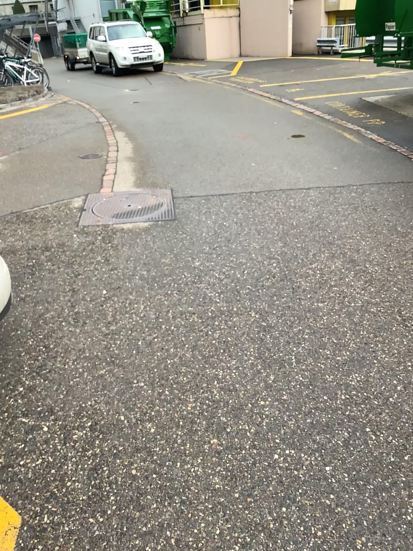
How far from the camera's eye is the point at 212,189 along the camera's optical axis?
4.59m

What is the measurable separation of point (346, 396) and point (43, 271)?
217cm

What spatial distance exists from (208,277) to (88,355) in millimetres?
1002

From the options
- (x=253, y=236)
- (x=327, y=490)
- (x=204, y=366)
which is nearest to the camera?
(x=327, y=490)

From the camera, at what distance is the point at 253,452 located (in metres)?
1.81

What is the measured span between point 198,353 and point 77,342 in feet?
2.17

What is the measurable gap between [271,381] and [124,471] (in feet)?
2.58

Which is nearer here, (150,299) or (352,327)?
(352,327)

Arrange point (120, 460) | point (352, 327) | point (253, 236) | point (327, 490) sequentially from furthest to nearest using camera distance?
point (253, 236) → point (352, 327) → point (120, 460) → point (327, 490)

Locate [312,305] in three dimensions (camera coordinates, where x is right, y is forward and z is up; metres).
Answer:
(0.63, 2.73, -0.21)

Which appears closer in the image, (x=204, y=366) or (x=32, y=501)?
(x=32, y=501)

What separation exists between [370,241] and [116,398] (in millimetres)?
2278

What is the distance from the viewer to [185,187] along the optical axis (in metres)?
4.66

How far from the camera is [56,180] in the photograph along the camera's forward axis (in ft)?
16.2

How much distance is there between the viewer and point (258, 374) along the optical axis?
2219 millimetres

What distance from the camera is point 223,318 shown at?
8.67 feet

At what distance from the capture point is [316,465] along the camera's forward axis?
1.75 m

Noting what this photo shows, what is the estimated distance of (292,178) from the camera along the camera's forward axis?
4.75m

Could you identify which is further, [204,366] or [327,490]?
[204,366]

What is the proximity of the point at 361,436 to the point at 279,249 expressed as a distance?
1746mm

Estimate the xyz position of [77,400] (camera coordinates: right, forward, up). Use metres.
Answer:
(-0.58, 2.09, -0.59)

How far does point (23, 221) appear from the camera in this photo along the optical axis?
402cm

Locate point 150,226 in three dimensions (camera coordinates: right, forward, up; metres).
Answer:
(-0.46, 3.85, 0.36)
